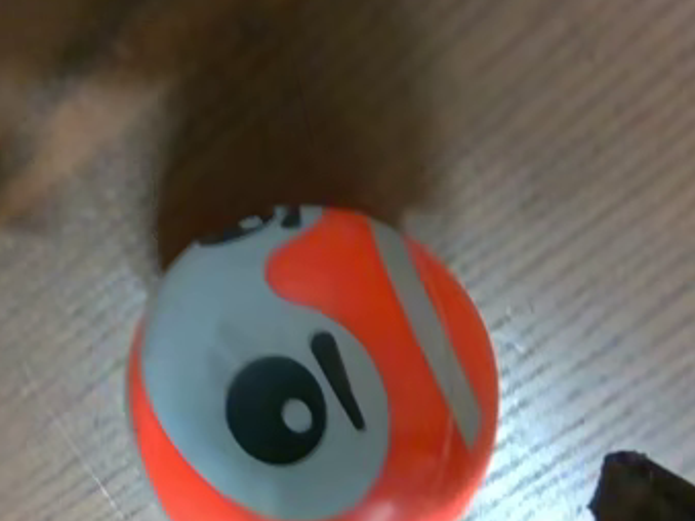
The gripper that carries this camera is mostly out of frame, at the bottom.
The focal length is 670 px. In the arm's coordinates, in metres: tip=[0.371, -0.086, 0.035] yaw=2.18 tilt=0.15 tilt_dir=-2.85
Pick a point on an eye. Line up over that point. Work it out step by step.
Eye: at (273, 396)
Going straight down, the gripper lands at: (281, 497)
Offset right in the image ≈ -0.002 m
Offset up in the image ≈ 0.021 m
Image right, in the arm's axes = (cos(yaw), sin(yaw)) = (cos(2.18), sin(2.18)) = (-0.572, 0.820)
Image up, in the arm's axes = (-sin(yaw), cos(yaw)) = (-0.820, -0.572)
Move = offset right · image right + offset up · image up = -0.002 · (-0.572, 0.820) + 0.021 · (-0.820, -0.572) = (-0.016, -0.014) m
Target = tip + move = (0.371, -0.086) + (-0.016, -0.014) = (0.355, -0.100) m
Distance to move = √((-0.016)² + (-0.014)²) = 0.021 m
Lined up to begin with (within 0.02 m)? 0.021 ≥ 0.02, so no
